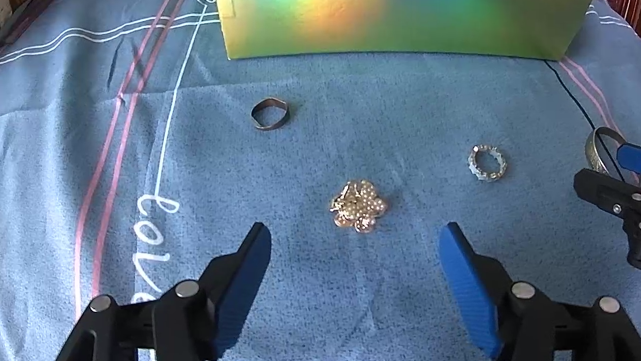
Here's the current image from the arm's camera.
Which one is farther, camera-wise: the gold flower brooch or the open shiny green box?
the open shiny green box
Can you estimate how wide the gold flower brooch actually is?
19 millimetres
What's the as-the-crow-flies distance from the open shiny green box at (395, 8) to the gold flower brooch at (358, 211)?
126 millimetres
